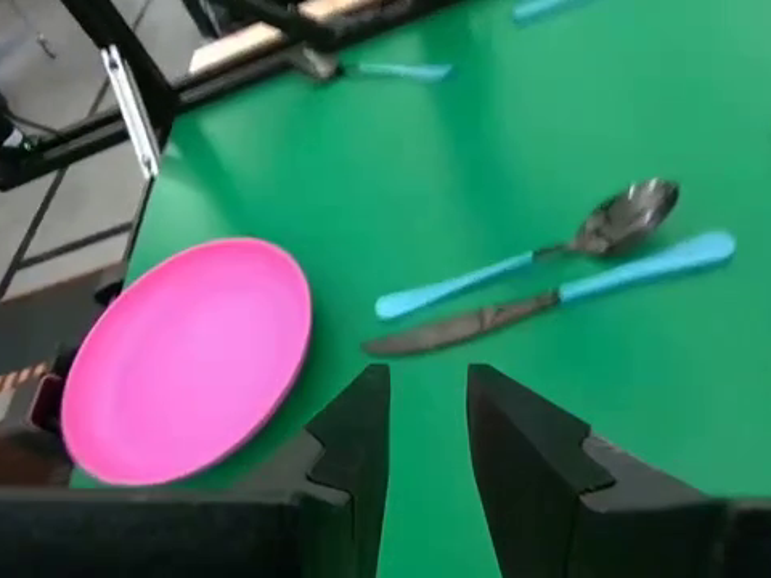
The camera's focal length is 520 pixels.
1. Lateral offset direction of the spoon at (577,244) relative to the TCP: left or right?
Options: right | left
right
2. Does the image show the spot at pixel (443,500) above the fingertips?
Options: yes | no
no
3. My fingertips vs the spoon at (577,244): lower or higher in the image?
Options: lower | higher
lower
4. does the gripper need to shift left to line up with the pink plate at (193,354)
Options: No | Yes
Yes
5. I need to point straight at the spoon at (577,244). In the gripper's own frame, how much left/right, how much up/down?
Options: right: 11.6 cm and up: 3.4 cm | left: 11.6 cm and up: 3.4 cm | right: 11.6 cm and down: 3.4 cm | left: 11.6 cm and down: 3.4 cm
right: 11.6 cm and down: 3.4 cm
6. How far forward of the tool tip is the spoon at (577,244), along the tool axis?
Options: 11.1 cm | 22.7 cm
22.7 cm
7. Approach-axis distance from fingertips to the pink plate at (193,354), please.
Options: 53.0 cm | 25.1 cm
25.1 cm
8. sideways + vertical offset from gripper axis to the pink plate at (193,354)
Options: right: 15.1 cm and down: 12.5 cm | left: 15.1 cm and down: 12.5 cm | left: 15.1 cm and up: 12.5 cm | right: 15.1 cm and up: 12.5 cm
left: 15.1 cm and down: 12.5 cm
